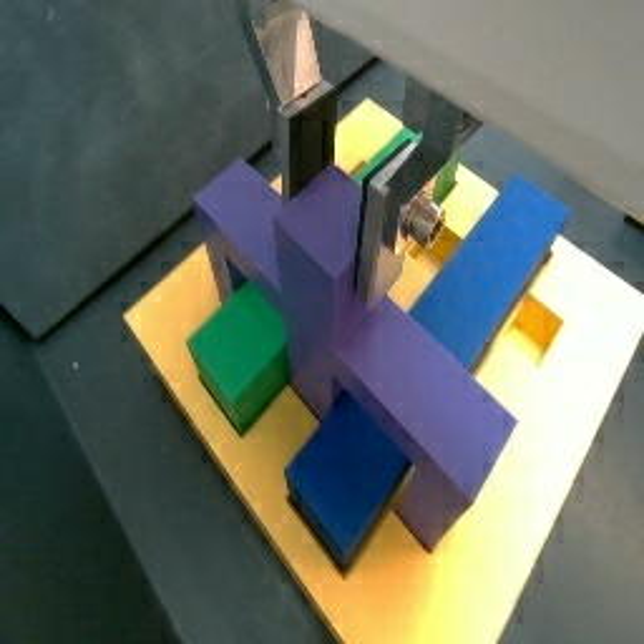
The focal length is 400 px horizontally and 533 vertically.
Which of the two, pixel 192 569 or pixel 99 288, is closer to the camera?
pixel 192 569

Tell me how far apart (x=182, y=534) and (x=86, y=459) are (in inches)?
3.14

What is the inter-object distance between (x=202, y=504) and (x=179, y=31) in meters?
0.287

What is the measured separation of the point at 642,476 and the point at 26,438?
14.58 inches

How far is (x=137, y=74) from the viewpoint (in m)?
0.315

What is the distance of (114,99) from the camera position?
0.309m

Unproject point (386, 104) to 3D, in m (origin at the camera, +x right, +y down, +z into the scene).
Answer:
(0.076, -0.175, 0.414)

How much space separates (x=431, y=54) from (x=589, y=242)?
334 millimetres

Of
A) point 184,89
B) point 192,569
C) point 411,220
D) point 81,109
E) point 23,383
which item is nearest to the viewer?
point 411,220

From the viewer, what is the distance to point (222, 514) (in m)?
0.243

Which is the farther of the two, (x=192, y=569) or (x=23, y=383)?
(x=23, y=383)

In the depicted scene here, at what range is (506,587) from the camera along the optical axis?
17.3 centimetres

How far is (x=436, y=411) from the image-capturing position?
142 mm

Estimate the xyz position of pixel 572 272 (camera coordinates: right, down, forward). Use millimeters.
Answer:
(163, -25, 246)

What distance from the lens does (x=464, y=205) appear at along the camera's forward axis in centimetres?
27.4

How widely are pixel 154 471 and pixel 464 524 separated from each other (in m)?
0.189

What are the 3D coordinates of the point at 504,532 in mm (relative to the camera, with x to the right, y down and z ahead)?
(89, 73, 183)

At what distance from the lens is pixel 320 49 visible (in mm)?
399

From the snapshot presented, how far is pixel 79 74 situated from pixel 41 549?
25.5 cm

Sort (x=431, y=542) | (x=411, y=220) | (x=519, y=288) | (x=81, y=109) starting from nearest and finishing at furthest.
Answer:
(x=411, y=220), (x=431, y=542), (x=519, y=288), (x=81, y=109)

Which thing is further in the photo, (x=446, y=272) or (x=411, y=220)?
(x=446, y=272)

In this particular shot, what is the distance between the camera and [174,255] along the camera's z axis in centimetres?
33.4

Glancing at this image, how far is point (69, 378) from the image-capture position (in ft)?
0.941
